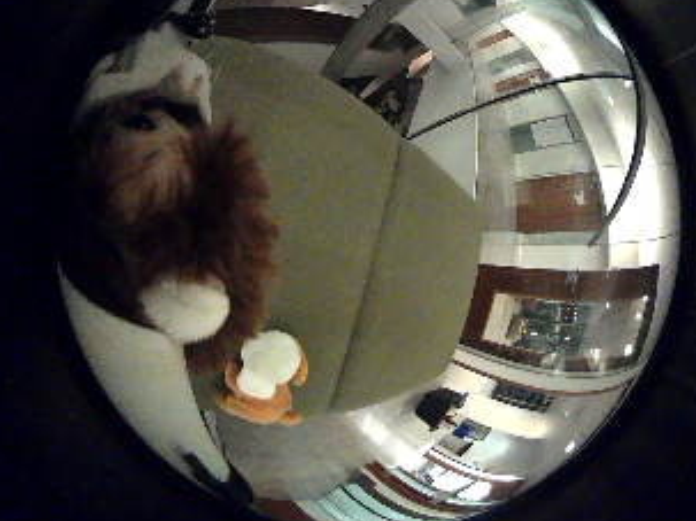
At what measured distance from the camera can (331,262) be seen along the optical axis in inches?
11.86

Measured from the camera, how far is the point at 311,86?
0.214m

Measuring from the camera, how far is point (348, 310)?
1.093 ft

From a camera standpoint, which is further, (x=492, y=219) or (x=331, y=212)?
(x=492, y=219)

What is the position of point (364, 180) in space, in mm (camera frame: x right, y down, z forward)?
(29, -152, 303)

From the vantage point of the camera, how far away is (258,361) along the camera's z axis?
0.184 metres

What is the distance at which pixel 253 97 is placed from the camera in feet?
0.590

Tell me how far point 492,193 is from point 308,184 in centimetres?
207.8

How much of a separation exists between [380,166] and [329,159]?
11.3 cm

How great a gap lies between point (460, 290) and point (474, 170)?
194.9 cm

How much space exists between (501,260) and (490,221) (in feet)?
1.415

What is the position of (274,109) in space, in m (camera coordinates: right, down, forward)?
(-0.131, -0.238, 0.201)

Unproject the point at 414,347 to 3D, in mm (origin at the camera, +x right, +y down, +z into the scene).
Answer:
(182, 260, 463)

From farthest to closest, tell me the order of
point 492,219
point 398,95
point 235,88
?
point 398,95 > point 492,219 > point 235,88

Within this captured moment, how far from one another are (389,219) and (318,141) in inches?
8.15

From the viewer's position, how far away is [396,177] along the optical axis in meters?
0.340

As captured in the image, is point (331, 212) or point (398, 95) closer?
point (331, 212)

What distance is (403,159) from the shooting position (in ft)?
1.115

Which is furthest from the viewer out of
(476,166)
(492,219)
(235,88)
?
(476,166)

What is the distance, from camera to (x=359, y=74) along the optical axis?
3.045 meters

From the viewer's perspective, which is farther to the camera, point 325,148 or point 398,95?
point 398,95

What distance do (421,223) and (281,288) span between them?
1.115 ft

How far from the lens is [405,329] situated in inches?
16.72
